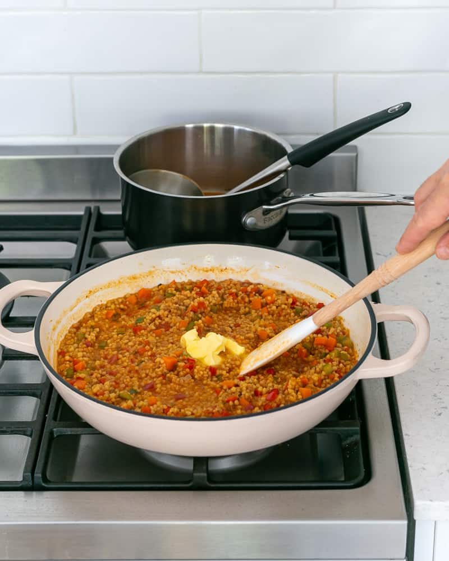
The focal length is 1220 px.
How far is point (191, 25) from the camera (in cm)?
134.8
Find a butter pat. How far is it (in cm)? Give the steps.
Pixel: (209, 346)
Opposite edges: (181, 343), (244, 351)
Apparent span = √((244 - 181)² + (351 - 343)²) = 64 px
True span ≈ 5.8 cm
Distance from the camera = focal length × true span / apparent span = 1220 × 5.8 / 64 = 110.6 cm
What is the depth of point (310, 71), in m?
1.371
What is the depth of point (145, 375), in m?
1.099
